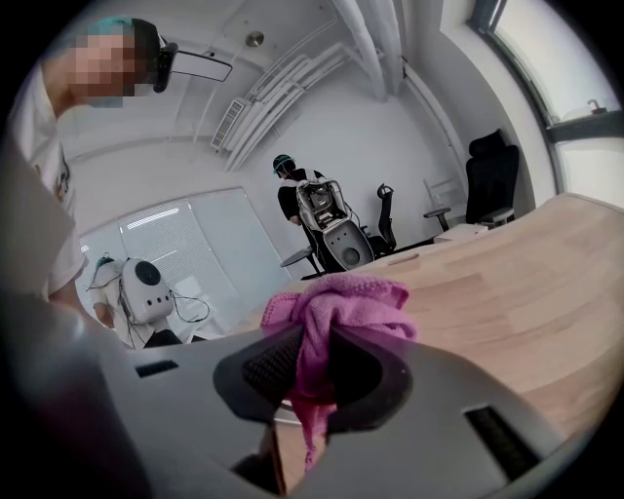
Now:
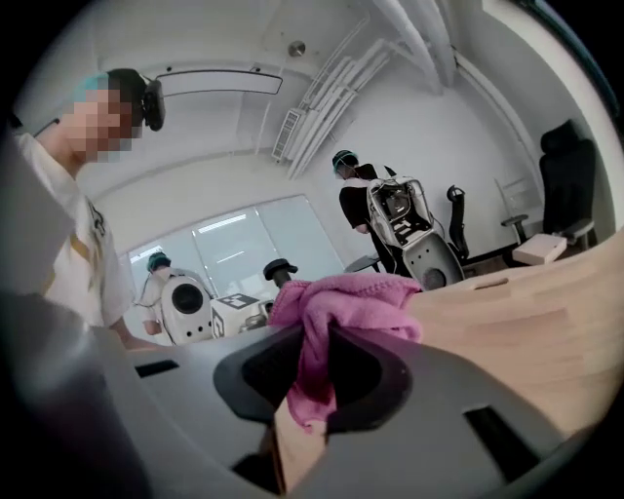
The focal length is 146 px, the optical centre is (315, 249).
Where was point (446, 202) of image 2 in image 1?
[376, 199]
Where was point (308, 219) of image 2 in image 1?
[246, 214]
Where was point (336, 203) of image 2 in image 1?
[275, 199]
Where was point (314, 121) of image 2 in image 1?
[258, 113]
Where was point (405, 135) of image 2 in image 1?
[344, 136]
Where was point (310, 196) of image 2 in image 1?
[249, 190]
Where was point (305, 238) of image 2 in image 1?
[242, 233]
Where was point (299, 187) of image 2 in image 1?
[238, 180]
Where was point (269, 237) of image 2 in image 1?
[202, 233]
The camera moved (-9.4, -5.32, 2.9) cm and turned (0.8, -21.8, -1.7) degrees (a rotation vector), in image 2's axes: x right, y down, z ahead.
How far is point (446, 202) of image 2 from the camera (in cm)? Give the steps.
Match in image 1: (376, 199)
Lens distortion: too large to triangulate
Depth by eye ≈ 134.3 cm
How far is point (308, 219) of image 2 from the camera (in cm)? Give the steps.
Match in image 1: (246, 214)
Lens distortion: small
Without the rotation = (246, 214) rotated by (-0.8, 21.8, 1.7) degrees = (307, 218)
Parallax in x = 307 − 308 = -1 px, too small to triangulate
Depth by eye ≈ 275.3 cm
